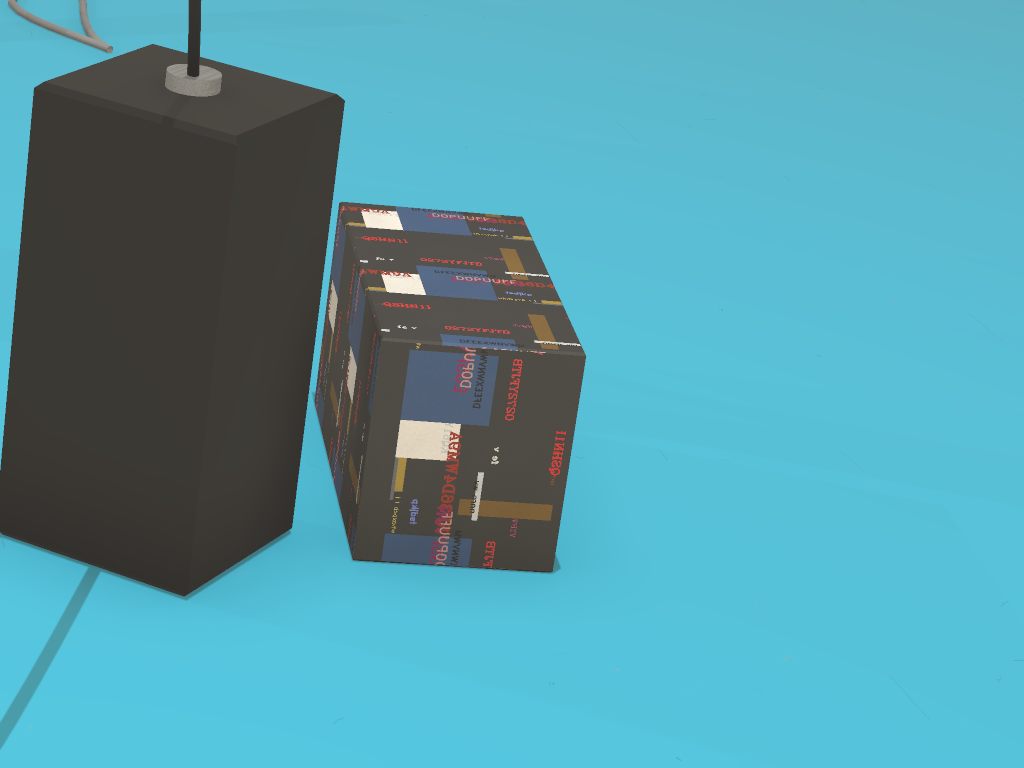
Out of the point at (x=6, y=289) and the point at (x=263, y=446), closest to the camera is the point at (x=263, y=446).
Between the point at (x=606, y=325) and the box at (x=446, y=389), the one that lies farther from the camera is the point at (x=606, y=325).
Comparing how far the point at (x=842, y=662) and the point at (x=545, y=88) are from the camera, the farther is the point at (x=545, y=88).
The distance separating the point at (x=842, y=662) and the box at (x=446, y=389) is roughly 0.151 m.
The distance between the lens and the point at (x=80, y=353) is 0.995 m.
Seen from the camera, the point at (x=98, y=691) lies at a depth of 0.940 m.
